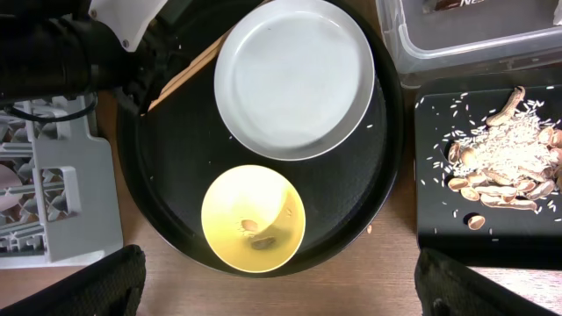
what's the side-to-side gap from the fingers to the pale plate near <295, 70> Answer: Right by 1.9 cm
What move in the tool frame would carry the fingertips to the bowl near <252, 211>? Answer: Left by 3.3 cm, then down by 13.0 cm, then forward by 21.3 cm
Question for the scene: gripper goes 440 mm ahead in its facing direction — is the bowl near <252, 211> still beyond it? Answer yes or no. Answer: No
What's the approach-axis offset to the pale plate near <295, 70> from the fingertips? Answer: 28.9 cm
